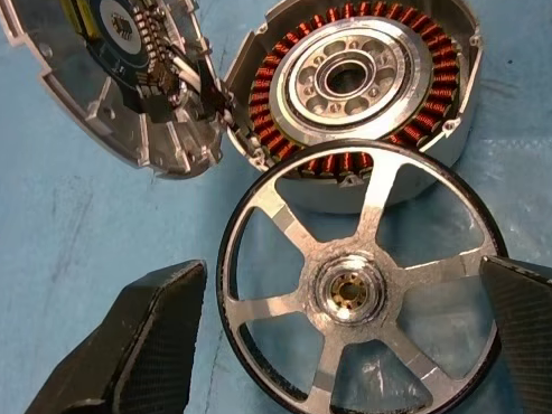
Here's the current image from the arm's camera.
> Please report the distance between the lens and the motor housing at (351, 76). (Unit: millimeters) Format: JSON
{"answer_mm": 168}
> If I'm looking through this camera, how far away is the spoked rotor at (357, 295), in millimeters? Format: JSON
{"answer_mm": 117}
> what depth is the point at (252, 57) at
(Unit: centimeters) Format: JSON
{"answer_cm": 18.6}
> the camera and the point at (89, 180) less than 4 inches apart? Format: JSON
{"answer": false}
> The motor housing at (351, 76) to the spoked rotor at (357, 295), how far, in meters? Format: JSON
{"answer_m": 0.089}
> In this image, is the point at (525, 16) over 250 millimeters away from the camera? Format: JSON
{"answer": false}
